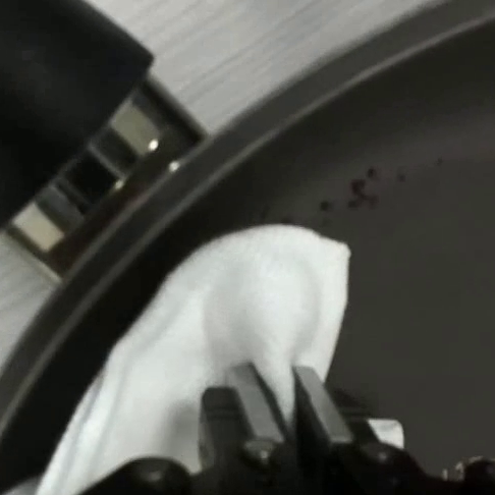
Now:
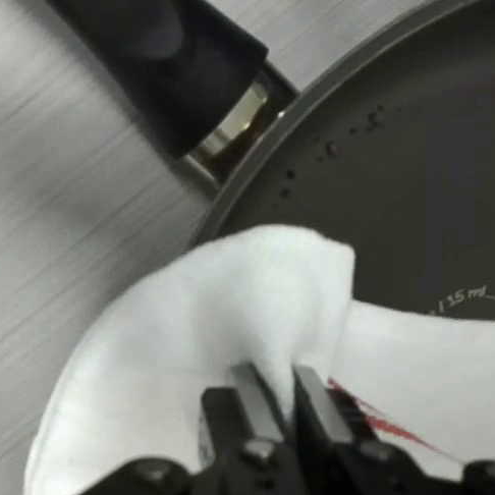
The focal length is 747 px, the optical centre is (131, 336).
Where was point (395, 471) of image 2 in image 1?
on the gripper
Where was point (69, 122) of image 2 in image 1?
out of view
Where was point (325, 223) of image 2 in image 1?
hidden
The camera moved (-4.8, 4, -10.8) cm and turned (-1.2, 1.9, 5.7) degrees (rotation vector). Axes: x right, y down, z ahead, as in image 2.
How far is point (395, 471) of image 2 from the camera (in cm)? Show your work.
Match in image 1: it moves with the camera, so can't triangulate
Depth by eye ≈ 12.4 cm
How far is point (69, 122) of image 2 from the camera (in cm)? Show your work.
Match in image 1: out of view, so can't triangulate
Depth by eye ≈ 27.6 cm
